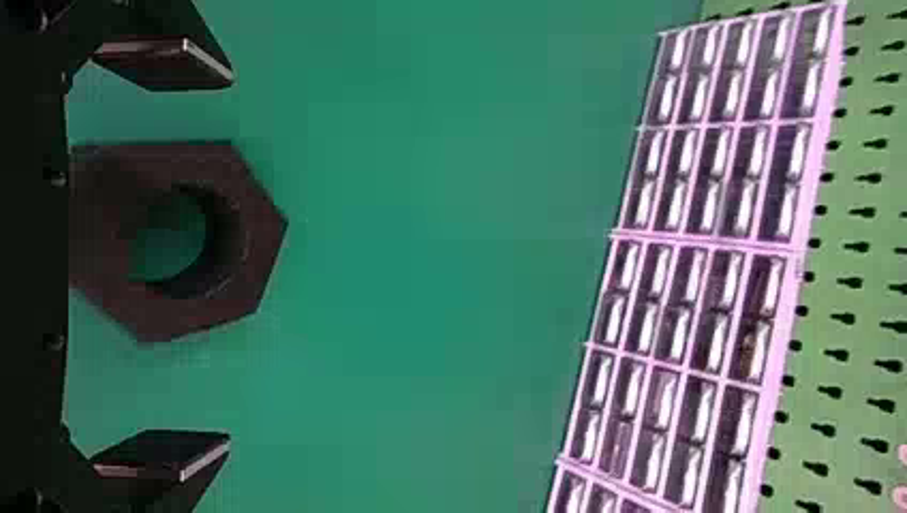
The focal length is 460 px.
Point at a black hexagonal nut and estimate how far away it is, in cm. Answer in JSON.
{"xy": [127, 176], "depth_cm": 18.2}
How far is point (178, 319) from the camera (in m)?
0.21
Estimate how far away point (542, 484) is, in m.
0.62
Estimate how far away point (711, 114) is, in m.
0.64
